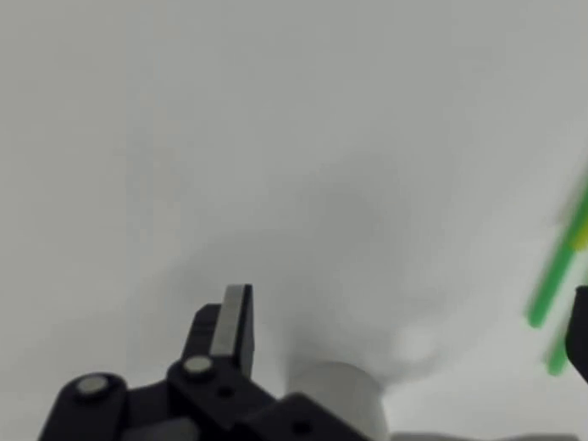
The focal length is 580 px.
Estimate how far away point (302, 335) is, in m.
0.360
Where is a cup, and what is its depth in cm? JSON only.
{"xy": [341, 395], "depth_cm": 33.4}
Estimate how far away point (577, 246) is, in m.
0.314
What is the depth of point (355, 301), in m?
0.345
